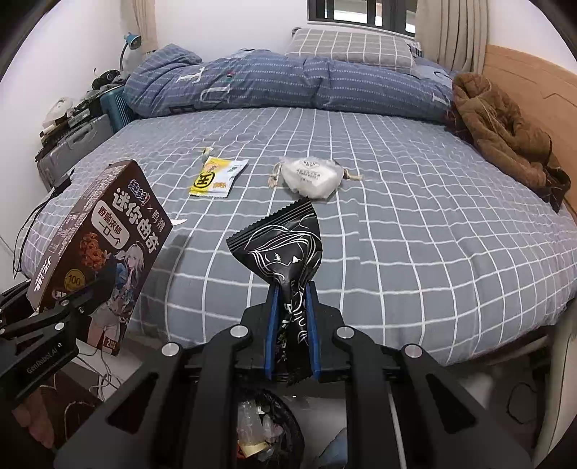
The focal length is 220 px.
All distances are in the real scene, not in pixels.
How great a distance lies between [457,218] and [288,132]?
46.2 centimetres

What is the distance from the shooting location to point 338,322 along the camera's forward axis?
84mm

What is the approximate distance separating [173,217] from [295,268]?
0.891 feet

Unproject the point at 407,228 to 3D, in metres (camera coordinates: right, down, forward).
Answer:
(0.163, -0.009, 0.289)

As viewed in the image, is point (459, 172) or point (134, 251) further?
point (459, 172)

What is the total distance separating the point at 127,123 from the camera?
0.873m

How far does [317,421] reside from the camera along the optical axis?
456 mm

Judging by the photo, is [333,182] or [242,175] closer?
[333,182]

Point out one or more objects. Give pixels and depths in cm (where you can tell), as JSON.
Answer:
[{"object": "brown fleecy jacket", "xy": [505, 137]}, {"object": "rumpled blue duvet", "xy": [271, 86], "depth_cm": 71.2}, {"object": "flat yellow snack packet", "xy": [218, 177], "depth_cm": 36.1}, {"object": "wooden headboard", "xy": [533, 83]}]

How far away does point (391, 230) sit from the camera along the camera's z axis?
0.286m

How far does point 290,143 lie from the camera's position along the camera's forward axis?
1.622 feet

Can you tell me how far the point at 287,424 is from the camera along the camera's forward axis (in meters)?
0.305

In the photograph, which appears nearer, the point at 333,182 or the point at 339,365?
the point at 339,365

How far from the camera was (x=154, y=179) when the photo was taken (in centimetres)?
38.7

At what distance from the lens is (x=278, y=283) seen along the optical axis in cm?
11.3

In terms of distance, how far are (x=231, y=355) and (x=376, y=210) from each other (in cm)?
30.2

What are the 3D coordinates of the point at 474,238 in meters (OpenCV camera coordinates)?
(0.283, 0.005, 0.264)

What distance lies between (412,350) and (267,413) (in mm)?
555
